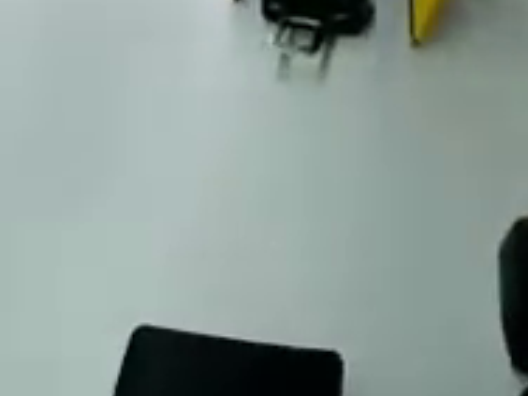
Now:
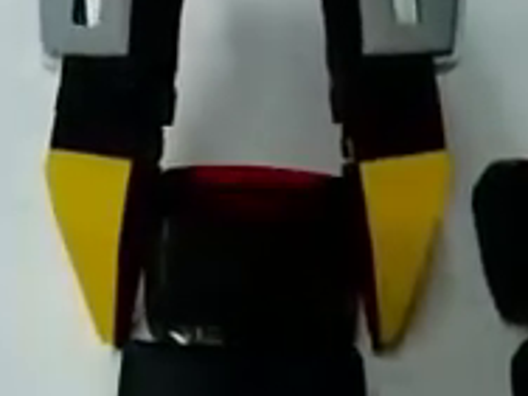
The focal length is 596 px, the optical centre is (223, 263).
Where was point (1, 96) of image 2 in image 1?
[78, 108]
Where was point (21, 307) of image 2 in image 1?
[67, 295]
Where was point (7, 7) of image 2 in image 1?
[94, 27]
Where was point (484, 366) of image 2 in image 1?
out of view
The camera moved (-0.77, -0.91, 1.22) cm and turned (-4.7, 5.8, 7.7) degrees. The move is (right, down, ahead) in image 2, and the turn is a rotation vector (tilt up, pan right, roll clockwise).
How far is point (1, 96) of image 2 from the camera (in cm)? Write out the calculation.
Match in image 1: (78, 108)
Lens distortion: too large to triangulate
Estimated depth ≈ 20.3 cm
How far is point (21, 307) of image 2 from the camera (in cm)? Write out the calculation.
Match in image 1: (67, 295)
Lens distortion: too large to triangulate
Estimated depth ≈ 15.6 cm
